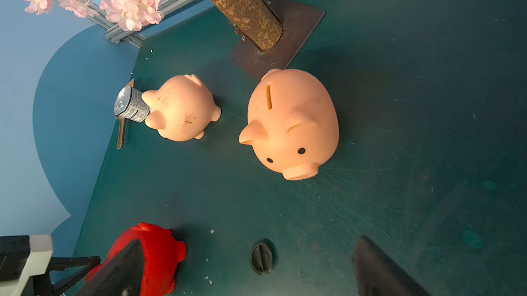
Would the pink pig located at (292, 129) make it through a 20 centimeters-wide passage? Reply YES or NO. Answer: YES.
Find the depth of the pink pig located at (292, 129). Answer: Depth: 22.5 centimeters.
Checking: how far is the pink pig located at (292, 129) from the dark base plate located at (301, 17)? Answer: Roughly 24.5 centimeters in a straight line.
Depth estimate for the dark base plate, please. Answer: 39.1 centimeters.
